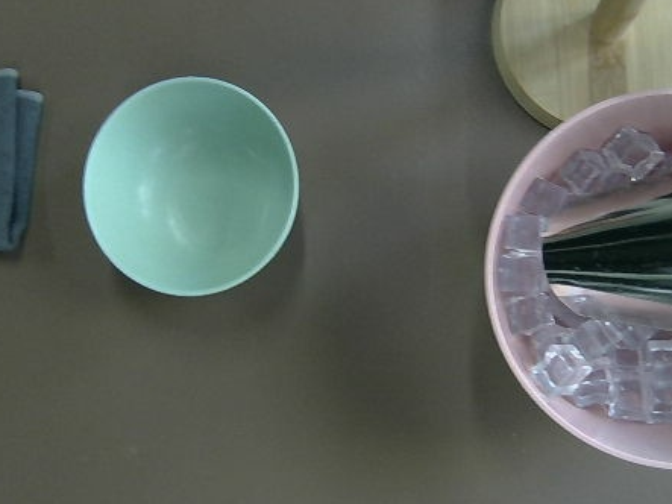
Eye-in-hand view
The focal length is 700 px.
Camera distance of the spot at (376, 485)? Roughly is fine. 47 centimeters.
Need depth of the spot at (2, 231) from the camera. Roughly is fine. 52 centimeters.
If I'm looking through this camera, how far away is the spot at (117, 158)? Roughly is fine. 46 centimeters.
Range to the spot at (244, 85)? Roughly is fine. 51 centimeters.
